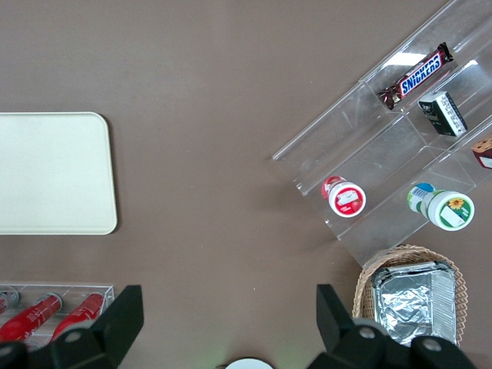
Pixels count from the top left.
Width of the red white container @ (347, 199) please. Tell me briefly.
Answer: That'd be about 4.9 centimetres.
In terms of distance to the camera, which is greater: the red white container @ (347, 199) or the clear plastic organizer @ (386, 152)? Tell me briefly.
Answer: The clear plastic organizer is deeper.
